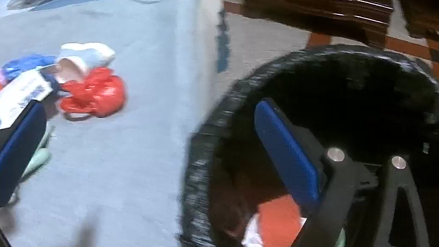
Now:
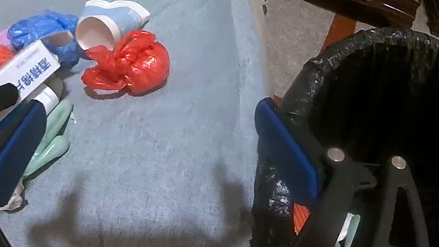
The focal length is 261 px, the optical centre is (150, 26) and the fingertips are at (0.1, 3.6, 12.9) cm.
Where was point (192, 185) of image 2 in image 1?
[137, 179]
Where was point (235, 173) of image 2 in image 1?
[168, 169]
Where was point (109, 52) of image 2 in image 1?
[79, 85]
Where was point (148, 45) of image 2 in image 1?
[108, 78]
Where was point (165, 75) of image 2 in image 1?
[121, 100]
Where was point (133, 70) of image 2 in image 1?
[96, 97]
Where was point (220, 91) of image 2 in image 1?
[161, 108]
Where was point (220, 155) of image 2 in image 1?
[158, 156]
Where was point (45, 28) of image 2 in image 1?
[32, 66]
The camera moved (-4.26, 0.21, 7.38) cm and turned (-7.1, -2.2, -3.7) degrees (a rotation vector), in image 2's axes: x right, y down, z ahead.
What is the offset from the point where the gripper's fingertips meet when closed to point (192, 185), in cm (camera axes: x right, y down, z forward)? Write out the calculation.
In image 1: (137, 179)
Lens distortion: too large to triangulate
Depth by eye ~ 16.3 cm
Right of the camera ~ 3.1 cm
Down from the camera ~ 11.7 cm
From the fingertips = (right, down, depth) - fingertips = (3.1, 11.7, 16.3) - (0.1, 3.6, 12.9) = (3.0, 8.1, 3.4) cm
Between the fingers? no
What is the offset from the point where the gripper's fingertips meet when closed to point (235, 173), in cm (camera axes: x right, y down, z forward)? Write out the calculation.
In image 1: (168, 169)
Lens distortion: too large to triangulate
Depth by eye ~ 15.6 cm
Right of the camera ~ 6.0 cm
Down from the camera ~ 10.4 cm
From the fingertips = (right, down, depth) - fingertips = (6.0, 10.4, 15.6) - (0.1, 3.6, 12.9) = (5.9, 6.8, 2.7) cm
Between the fingers? no
